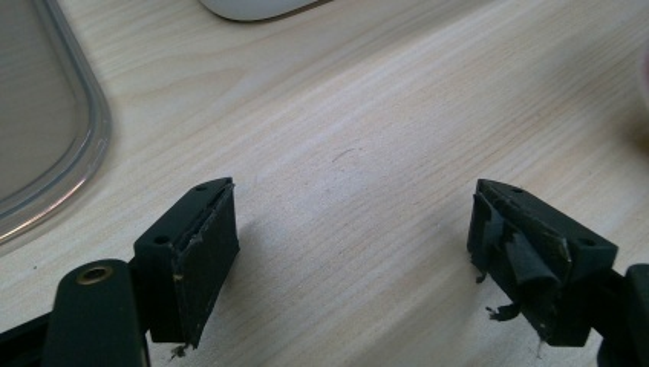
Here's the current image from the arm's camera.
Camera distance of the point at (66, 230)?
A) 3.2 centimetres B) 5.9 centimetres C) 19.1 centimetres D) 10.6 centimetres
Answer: D
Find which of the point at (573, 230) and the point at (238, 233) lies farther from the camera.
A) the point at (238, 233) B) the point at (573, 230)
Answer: A
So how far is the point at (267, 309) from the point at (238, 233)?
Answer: 2.5 centimetres
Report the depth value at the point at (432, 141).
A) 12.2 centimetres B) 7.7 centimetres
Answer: A
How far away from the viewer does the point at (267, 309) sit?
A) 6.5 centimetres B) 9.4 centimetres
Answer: B
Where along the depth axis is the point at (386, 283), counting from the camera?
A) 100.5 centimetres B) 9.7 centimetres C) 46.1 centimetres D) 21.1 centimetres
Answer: B
